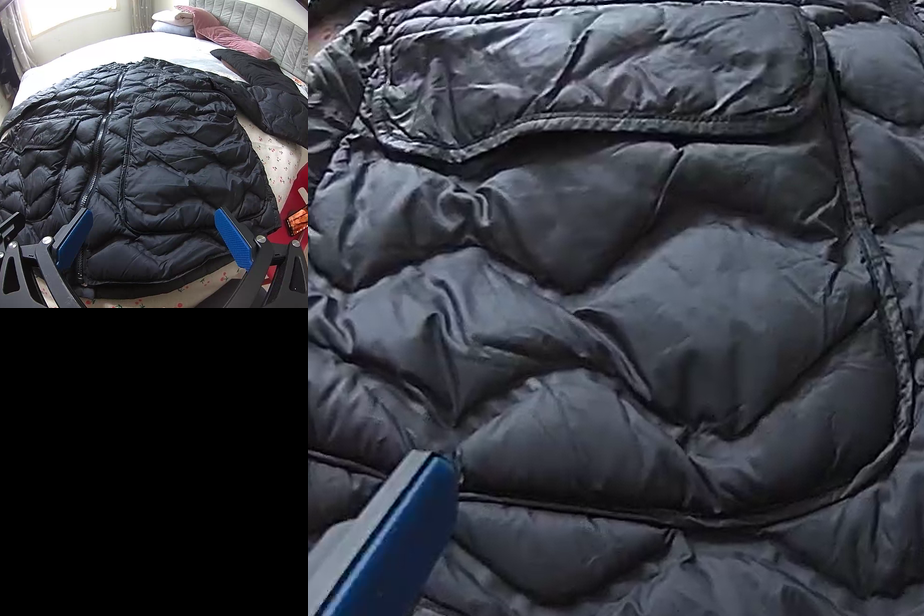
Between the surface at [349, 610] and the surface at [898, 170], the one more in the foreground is the surface at [349, 610].
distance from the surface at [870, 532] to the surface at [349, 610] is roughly 12.9 centimetres
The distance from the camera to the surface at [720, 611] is 14.2 centimetres.
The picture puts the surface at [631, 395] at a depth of 17.9 centimetres.
